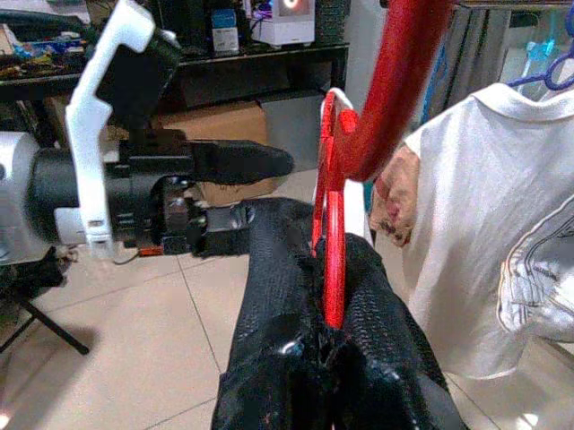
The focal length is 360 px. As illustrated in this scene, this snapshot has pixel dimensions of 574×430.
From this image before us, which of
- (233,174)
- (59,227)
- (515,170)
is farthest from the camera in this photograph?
(515,170)

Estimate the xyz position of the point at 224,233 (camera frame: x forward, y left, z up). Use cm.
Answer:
(17.1, 2.9, -1.1)

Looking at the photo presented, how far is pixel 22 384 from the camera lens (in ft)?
3.053

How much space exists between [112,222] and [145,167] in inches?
1.09

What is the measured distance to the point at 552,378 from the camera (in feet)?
3.088

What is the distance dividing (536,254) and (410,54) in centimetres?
48.8

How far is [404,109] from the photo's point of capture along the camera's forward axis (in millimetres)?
46

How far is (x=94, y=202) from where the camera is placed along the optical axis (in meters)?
0.151

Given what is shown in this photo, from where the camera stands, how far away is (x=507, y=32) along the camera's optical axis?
1057 millimetres

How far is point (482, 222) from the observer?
0.516 metres

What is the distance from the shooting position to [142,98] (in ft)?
0.453

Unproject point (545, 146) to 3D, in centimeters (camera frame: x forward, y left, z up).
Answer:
(43.3, -30.8, 7.6)

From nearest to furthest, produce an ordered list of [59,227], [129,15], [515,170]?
1. [129,15]
2. [59,227]
3. [515,170]

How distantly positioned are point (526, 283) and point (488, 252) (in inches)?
3.84

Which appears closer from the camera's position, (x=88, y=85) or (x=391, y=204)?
(x=88, y=85)

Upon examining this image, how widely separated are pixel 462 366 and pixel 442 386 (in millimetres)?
704

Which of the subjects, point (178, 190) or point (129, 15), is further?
point (178, 190)

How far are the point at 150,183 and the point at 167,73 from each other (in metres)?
0.048

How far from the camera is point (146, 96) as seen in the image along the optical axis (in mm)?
138

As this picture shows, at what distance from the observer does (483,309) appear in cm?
57.4

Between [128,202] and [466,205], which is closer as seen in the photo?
[128,202]

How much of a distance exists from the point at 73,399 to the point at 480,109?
1066mm

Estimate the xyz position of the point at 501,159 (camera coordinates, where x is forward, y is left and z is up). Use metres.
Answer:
(0.476, -0.281, 0.066)
